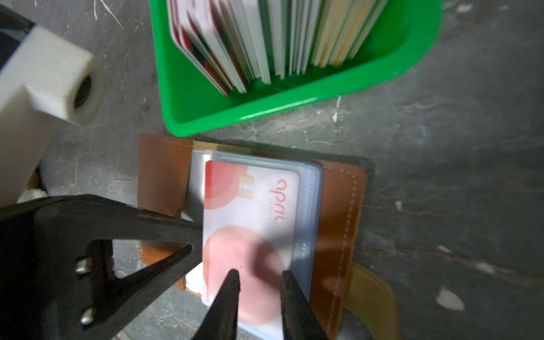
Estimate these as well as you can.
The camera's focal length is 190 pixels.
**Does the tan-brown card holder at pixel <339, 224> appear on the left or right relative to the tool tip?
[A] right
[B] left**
[A]

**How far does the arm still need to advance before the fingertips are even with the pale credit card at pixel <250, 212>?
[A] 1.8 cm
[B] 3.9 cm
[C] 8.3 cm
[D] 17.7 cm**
[A]

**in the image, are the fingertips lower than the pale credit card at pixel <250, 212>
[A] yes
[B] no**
[A]

